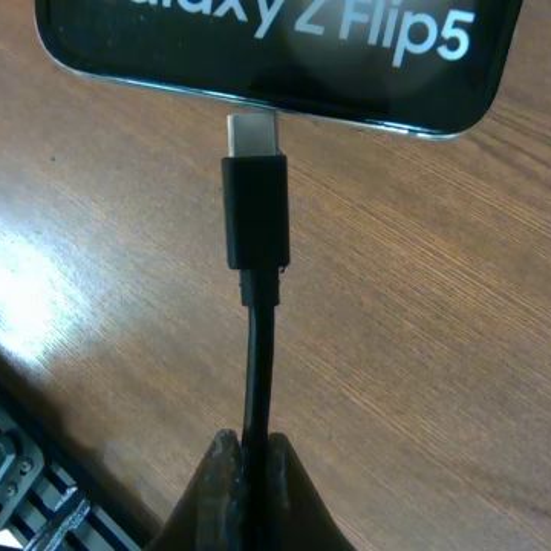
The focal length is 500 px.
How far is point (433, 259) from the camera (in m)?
0.308
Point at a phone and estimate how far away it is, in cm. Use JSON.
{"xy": [383, 63], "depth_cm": 7.3}
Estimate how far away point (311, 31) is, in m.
0.073
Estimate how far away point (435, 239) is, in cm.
31.0
